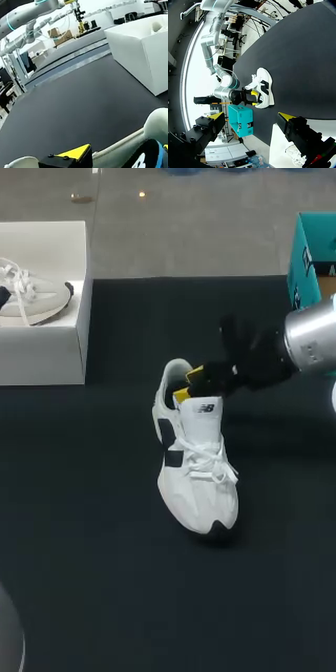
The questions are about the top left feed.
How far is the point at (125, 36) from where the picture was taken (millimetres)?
305 millimetres
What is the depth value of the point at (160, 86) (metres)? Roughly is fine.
0.27 metres
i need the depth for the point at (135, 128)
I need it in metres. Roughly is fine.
0.24 metres
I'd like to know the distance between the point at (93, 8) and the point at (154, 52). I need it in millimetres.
4529 millimetres
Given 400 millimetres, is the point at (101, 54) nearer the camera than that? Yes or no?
no
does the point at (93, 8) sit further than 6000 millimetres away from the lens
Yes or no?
no
